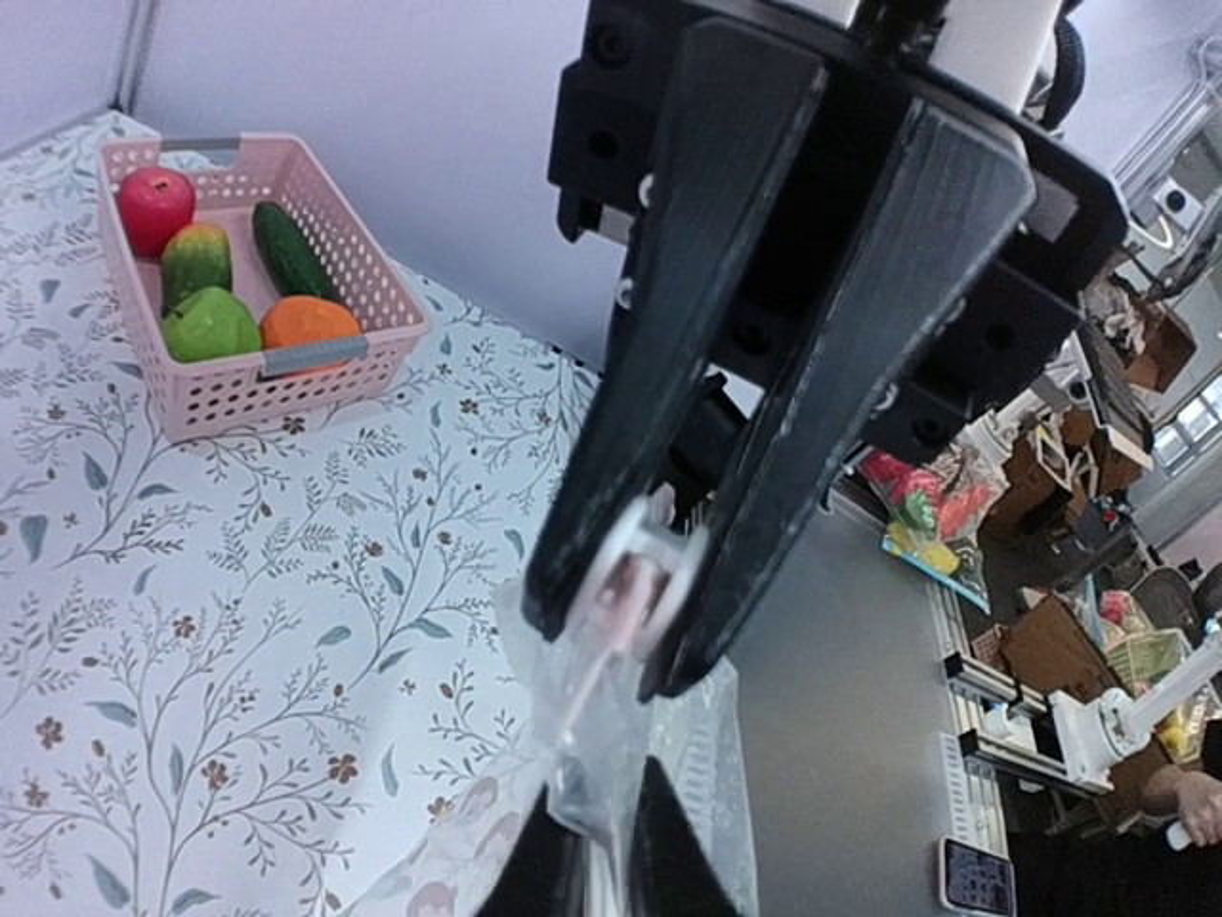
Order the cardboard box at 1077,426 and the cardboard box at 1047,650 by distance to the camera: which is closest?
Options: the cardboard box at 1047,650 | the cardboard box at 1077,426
the cardboard box at 1047,650
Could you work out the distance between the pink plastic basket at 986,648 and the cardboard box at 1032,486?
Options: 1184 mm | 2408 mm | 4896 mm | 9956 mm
2408 mm
